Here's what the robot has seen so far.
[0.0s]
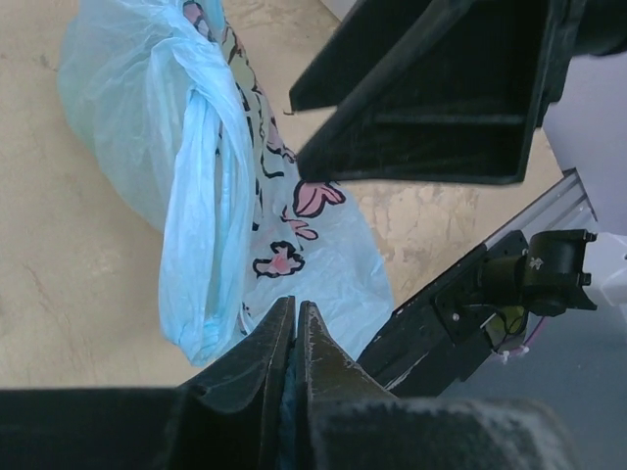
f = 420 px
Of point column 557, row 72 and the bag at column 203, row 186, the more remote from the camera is the bag at column 203, row 186.
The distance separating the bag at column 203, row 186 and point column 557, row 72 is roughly 14.9 cm.
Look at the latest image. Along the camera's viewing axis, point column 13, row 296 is 32.6 cm out.
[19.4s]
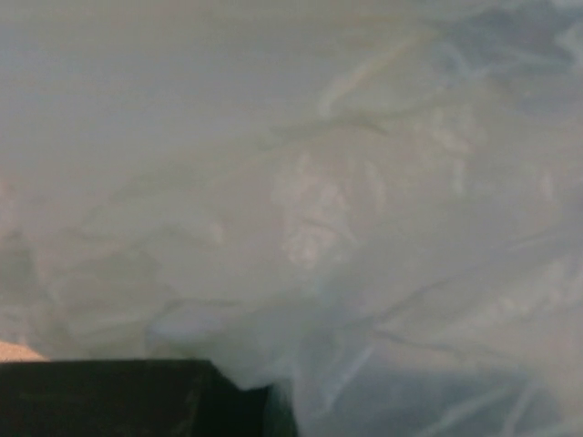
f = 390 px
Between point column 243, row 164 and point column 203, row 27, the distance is 5.6 cm.
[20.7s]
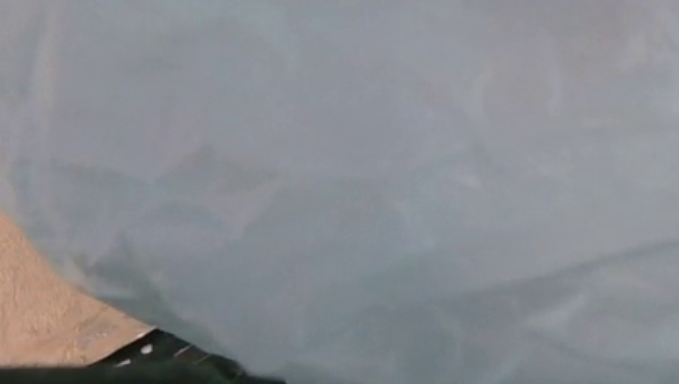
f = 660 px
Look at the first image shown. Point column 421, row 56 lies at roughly 13.5 cm from the camera.
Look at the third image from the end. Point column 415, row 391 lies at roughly 47.9 cm from the camera.
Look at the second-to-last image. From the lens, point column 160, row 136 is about 14.5 cm away.
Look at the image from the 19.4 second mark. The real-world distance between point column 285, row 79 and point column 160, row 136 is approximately 4.9 cm.
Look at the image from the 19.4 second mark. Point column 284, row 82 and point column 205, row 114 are 3.1 cm apart.
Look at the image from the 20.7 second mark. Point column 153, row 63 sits 16.5 cm from the camera.
